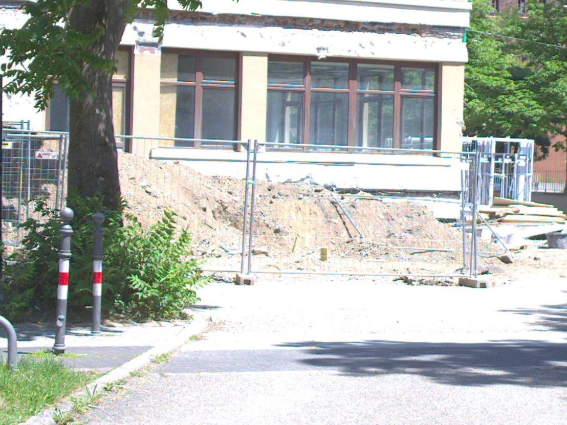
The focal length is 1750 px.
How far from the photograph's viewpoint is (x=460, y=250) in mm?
35041

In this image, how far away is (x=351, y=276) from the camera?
90.7 ft

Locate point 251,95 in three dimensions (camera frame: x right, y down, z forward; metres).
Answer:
(-0.82, -2.99, 45.31)

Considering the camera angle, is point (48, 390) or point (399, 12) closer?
point (48, 390)

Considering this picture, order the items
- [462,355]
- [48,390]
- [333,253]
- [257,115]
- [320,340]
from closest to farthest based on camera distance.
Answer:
[48,390] < [462,355] < [320,340] < [333,253] < [257,115]

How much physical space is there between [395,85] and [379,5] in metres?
2.15

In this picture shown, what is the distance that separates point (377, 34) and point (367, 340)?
30.0 m

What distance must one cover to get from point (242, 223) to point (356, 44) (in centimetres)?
1320

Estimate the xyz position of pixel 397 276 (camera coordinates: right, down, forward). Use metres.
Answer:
(1.89, 1.06, 28.95)

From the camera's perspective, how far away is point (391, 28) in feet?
153

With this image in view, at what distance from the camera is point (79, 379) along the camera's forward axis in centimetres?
1178

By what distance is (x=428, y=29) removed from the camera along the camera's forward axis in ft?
155

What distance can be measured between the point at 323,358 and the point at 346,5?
104 ft

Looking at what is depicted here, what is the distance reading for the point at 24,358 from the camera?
13.9 m

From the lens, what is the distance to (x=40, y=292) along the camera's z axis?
53.2 feet

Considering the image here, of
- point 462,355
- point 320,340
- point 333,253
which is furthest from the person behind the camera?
point 333,253

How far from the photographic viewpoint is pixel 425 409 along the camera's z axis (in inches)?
458

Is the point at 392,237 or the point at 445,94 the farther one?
the point at 445,94

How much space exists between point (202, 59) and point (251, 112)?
500cm

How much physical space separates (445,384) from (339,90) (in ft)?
110

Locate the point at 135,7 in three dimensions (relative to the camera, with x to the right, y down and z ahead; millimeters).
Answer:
(-1444, -1982, 17122)

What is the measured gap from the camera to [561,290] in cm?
2648

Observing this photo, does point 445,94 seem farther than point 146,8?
Yes
